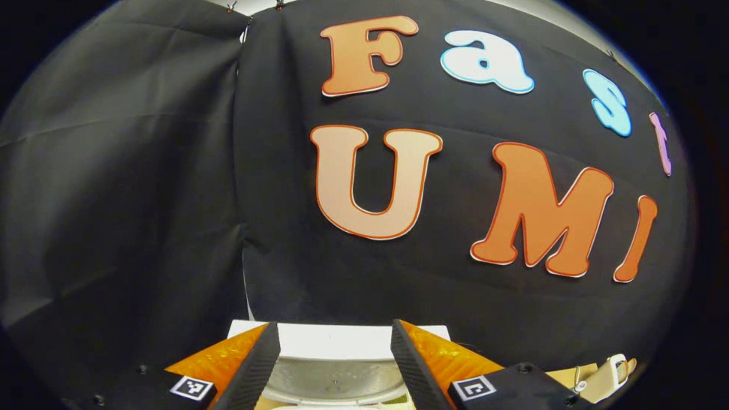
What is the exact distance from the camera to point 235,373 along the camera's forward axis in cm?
6.5

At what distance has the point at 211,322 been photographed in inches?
22.79

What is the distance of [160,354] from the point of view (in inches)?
14.10

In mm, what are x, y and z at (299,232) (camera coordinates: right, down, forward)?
(-198, 95, 715)

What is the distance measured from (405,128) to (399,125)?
0.018 m

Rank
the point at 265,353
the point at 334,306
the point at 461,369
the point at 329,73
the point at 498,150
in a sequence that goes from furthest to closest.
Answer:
the point at 334,306
the point at 329,73
the point at 498,150
the point at 265,353
the point at 461,369

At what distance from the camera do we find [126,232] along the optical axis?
0.335 metres

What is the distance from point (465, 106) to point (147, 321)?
0.983 metres

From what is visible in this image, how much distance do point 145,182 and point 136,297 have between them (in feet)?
1.079

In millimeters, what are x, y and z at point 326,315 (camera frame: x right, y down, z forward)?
(-118, 419, 716)

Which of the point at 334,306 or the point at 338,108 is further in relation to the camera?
the point at 334,306

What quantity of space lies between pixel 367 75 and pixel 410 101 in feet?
0.466

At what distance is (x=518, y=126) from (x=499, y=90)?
0.333 feet

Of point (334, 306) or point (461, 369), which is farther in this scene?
point (334, 306)

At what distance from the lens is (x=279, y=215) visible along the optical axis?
2.335 ft

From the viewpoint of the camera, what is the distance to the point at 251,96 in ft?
2.063

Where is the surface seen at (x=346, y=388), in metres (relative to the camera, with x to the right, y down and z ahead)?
(-0.014, 0.287, 0.240)

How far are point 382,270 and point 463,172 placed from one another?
34.2 cm

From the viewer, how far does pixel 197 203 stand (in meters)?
0.548

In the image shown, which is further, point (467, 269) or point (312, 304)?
point (312, 304)

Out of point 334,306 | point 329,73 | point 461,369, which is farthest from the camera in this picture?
point 334,306

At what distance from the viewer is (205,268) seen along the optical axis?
57.7 centimetres

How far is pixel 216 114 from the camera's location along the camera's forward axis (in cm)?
57.6
